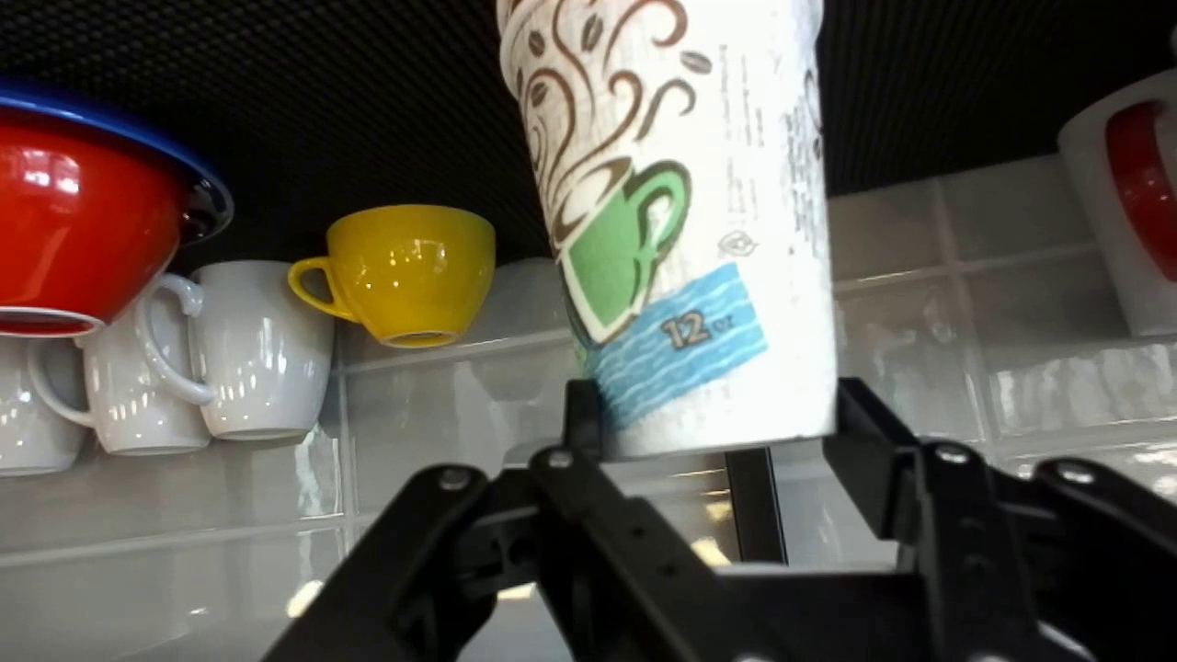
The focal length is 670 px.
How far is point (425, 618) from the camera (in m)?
0.093
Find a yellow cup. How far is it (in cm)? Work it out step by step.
Position in the image: (414, 271)
Endpoints: (330, 227), (482, 306)
Apparent size = √((482 - 330)² + (306 - 227)²) = 171 px
Physical size ≈ 8.9 cm
Distance = focal length × physical size / apparent size = 670 × 8.9 / 171 = 34.9 cm
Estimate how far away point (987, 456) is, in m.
0.371
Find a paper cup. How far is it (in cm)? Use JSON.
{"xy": [689, 231], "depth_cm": 14.1}
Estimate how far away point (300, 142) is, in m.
0.269
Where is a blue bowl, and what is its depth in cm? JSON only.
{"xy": [100, 115], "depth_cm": 20.5}
